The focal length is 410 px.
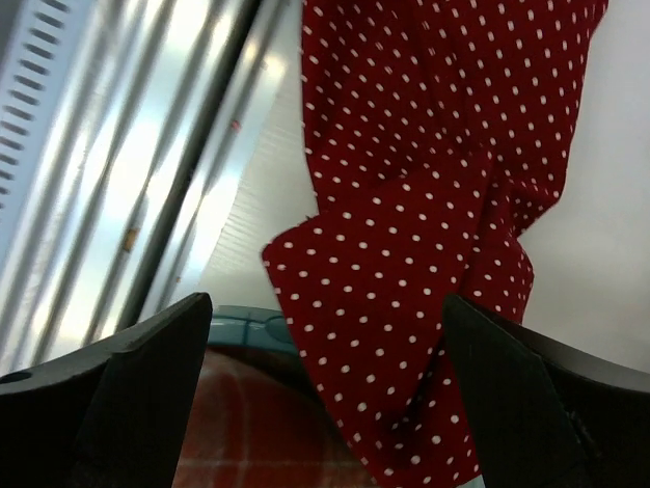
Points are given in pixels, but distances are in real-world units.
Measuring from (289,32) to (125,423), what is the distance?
0.268 meters

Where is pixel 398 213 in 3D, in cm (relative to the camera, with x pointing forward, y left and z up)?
(20.6, -3.7, 1.5)

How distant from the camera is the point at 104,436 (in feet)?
0.260

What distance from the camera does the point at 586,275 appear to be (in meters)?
0.314

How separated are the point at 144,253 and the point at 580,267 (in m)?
0.331

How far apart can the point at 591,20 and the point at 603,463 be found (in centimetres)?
30.0

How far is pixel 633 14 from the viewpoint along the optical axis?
286 mm

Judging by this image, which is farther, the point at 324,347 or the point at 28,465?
the point at 324,347

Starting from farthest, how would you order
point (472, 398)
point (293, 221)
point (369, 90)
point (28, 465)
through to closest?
point (293, 221)
point (369, 90)
point (472, 398)
point (28, 465)

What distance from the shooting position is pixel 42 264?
0.294 m

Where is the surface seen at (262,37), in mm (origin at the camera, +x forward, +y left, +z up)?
(281, 43, 142)

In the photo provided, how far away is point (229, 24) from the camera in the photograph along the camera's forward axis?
276 millimetres

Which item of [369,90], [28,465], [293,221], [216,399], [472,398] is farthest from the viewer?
[293,221]

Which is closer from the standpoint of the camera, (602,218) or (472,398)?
(472,398)

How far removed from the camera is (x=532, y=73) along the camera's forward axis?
0.255 meters

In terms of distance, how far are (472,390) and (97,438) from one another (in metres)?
0.096

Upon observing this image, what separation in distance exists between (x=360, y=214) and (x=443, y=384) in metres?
0.090

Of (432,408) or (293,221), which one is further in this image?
(293,221)

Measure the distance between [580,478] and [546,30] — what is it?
10.61 inches

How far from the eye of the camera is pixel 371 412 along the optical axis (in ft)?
0.568

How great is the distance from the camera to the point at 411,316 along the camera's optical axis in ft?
0.619

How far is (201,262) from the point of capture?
0.299m

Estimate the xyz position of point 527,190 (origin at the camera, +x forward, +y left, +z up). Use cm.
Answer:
(25.2, -12.7, 3.3)
